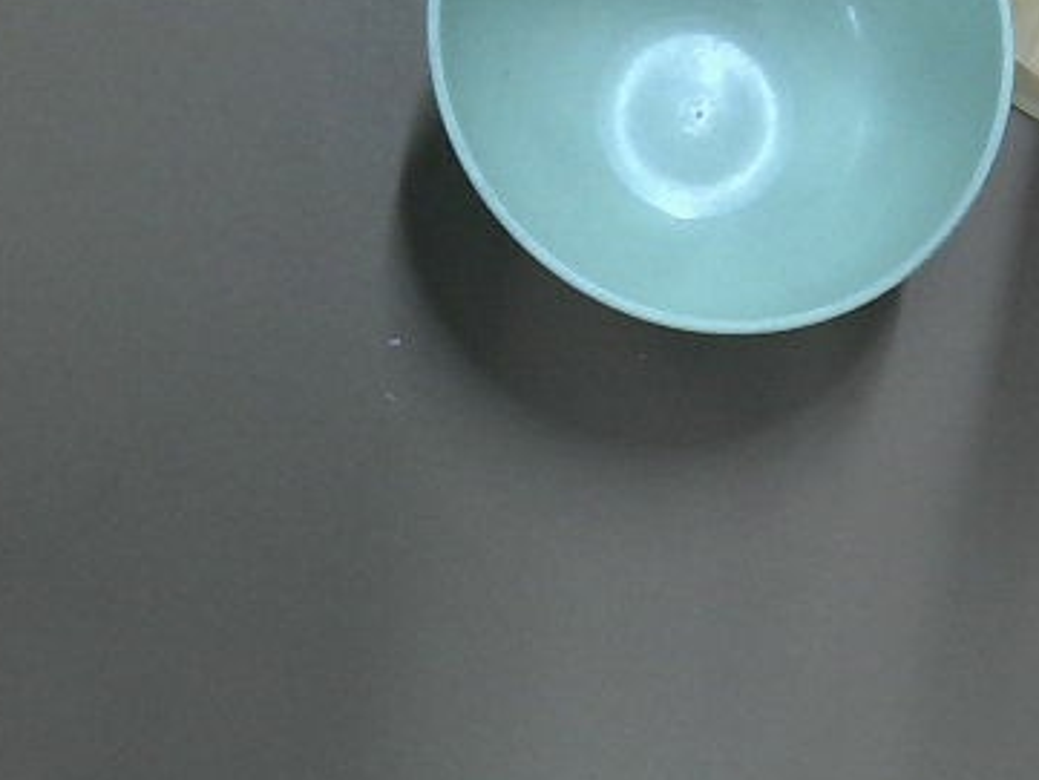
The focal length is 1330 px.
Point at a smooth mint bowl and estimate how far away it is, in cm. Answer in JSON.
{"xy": [723, 61], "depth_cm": 35.3}
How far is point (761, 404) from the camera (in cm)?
35.8
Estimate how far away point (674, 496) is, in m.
0.354
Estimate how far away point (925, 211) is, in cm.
32.2
